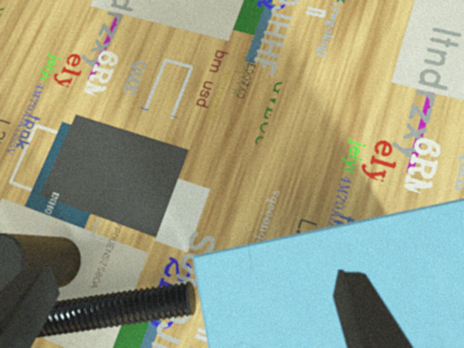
To land the fingertips on the bolt at (120, 309), translate the gripper 4.3 cm to the left, 7.1 cm down and 4.8 cm forward.
Per the wrist feed, pointing the jaws at pixel (70, 46) needs a move up.
To line the gripper up with pixel (174, 308), it should move 1.8 cm to the left and 7.1 cm down.
Counting only the direction the gripper points, pixel (174, 308) is ahead of the jaw tips by 4.9 cm.
From the end effector fingertips to the cylinder at (38, 256) it is 10.3 cm.
The along-axis distance from the fingertips to the box at (305, 265) works out to 1.2 cm.
The straight-line distance between the gripper tips and pixel (211, 177) is 11.0 cm.
Depth-wise, along the approach, pixel (70, 46) lies in front of the fingers by 16.6 cm.
